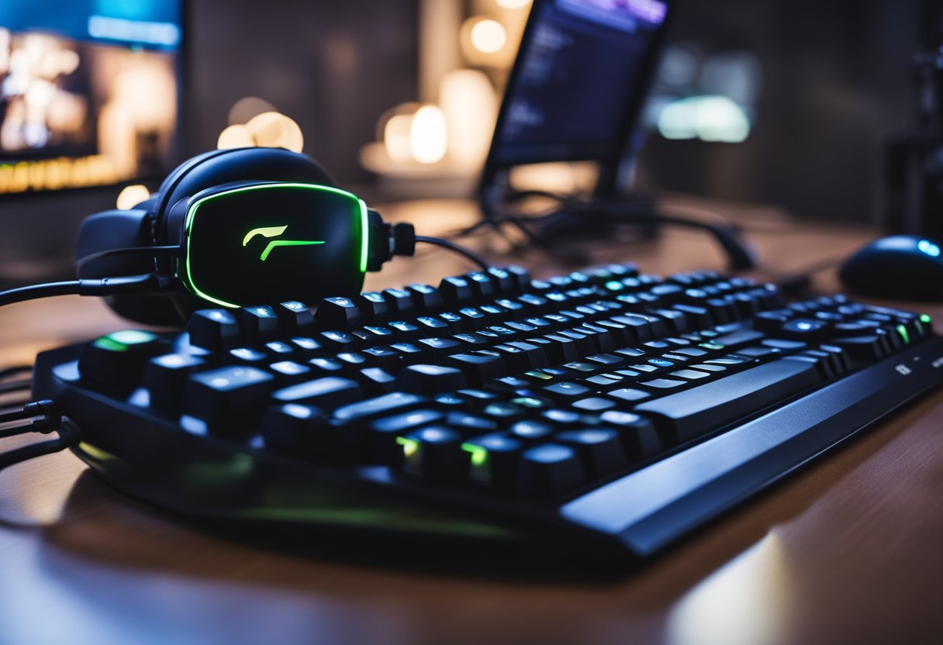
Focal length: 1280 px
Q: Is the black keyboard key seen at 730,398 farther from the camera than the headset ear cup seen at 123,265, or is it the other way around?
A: I think the headset ear cup.
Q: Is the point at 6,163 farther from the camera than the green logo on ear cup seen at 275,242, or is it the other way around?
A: I think the point at 6,163.
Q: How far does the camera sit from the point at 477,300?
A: Around 64.2 cm.
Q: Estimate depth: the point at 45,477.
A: It's 53.1 cm away.
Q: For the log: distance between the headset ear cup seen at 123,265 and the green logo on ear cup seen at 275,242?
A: About 9.7 cm apart.
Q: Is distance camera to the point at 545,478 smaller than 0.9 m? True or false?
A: true
